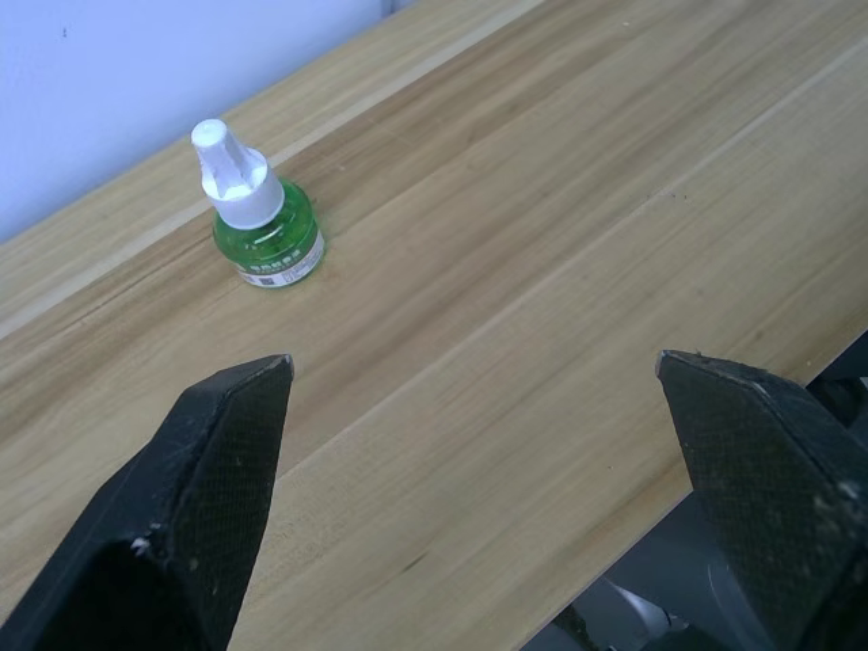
<question>What's your best estimate of how long the white cap is?</question>
<answer>The actual length of the white cap is close to 4.3 centimetres.</answer>
<question>What's your best estimate of how long the green bottle is?</question>
<answer>The actual length of the green bottle is close to 7.4 centimetres.</answer>
<question>Quick check: width of the green bottle?</question>
<answer>A gripper closing on the green bottle needs an opening of about 3.6 centimetres.</answer>
<question>Tell me the width of the white cap in the real world.</question>
<answer>The white cap measures 2.5 centimetres across.</answer>
<question>How far from the camera would you say the green bottle is?</question>
<answer>From the lens, the green bottle is about 21.3 centimetres away.</answer>
